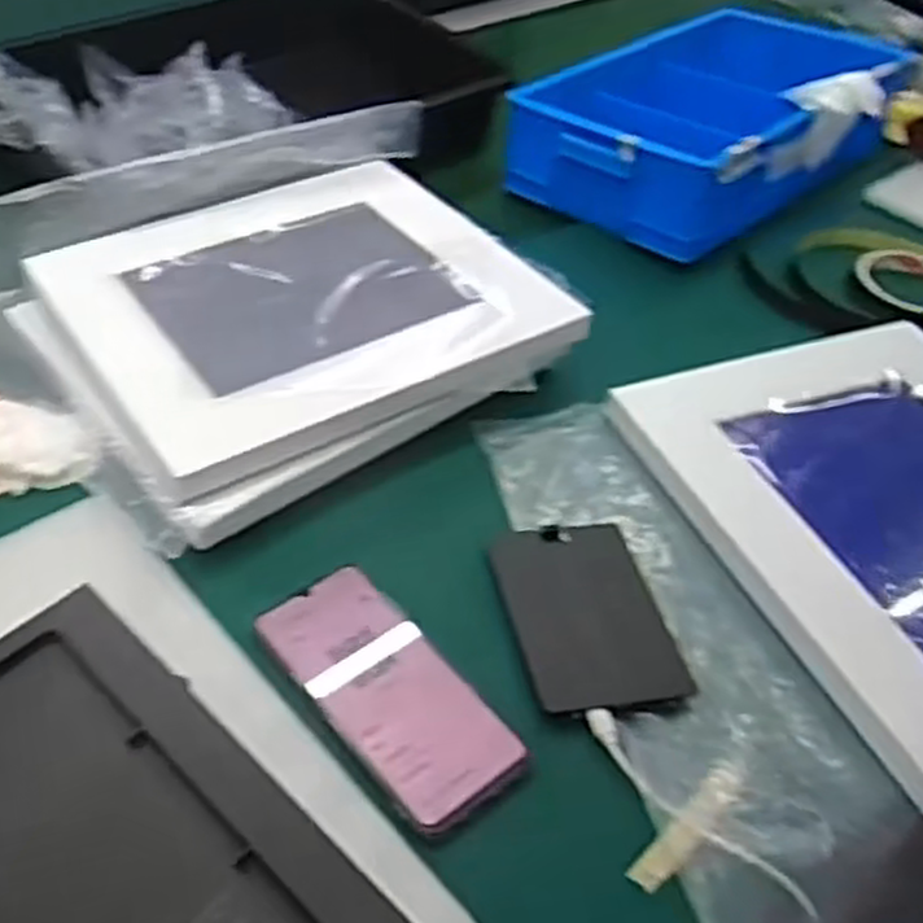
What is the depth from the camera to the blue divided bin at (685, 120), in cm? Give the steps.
Opposite edges: (533, 203), (914, 52)
Physical size across the line of sight ≈ 36.7 cm
Size in the image = √((914 - 533)² + (203 - 52)²) = 410 px
Focal length ≈ 980 px
Distance = focal length × physical size / size in the image = 980 × 36.7 / 410 = 87.7 cm
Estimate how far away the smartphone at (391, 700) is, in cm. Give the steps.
Opposite edges: (307, 590), (481, 803)
Physical size across the line of sight ≈ 14.1 cm
Size in the image = √((481 - 307)² + (803 - 590)²) = 275 px
Distance = focal length × physical size / size in the image = 980 × 14.1 / 275 = 50.2 cm
